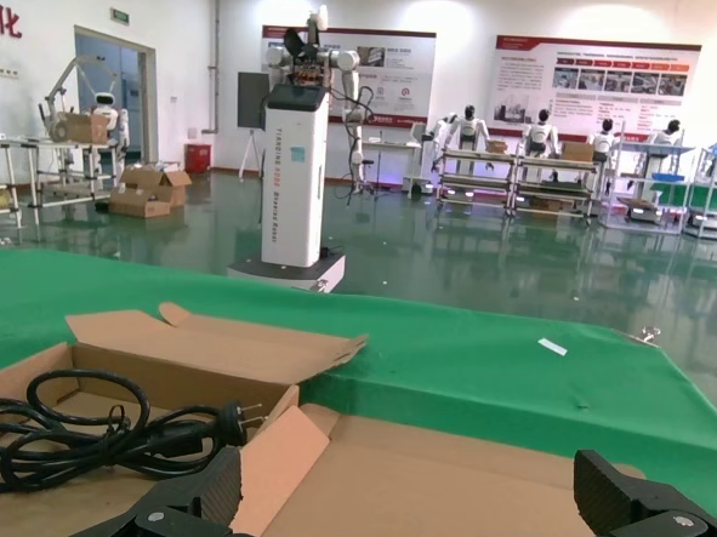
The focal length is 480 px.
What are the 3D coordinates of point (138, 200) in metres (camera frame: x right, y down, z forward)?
(-2.159, -0.669, 4.709)

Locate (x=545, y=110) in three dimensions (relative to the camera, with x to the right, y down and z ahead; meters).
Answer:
(2.388, -2.016, 5.965)

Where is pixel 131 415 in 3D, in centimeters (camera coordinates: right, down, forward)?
(-22.0, 14.2, 46.5)

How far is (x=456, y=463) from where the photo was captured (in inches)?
16.58

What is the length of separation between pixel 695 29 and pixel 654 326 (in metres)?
4.757

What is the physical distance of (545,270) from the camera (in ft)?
12.409

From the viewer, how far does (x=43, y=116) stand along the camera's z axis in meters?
4.791

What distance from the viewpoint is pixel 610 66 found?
5748 millimetres

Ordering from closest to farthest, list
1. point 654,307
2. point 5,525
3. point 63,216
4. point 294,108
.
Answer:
1. point 5,525
2. point 294,108
3. point 654,307
4. point 63,216

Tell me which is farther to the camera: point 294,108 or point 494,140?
point 494,140

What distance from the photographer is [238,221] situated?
4.737 m

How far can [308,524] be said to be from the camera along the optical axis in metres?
0.334

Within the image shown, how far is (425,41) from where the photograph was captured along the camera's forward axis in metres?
6.073

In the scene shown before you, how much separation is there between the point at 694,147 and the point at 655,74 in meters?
1.107

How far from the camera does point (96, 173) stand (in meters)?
4.962

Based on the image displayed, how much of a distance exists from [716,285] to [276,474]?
4473 mm

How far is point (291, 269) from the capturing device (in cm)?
259.8

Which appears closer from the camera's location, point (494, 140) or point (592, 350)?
point (592, 350)

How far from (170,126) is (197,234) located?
2939mm

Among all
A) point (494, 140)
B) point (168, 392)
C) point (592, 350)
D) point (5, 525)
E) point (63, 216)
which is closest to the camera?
point (5, 525)

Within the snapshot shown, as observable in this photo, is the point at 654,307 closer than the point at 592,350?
No

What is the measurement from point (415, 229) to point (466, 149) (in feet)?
5.777

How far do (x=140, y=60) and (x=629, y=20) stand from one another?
6.050m
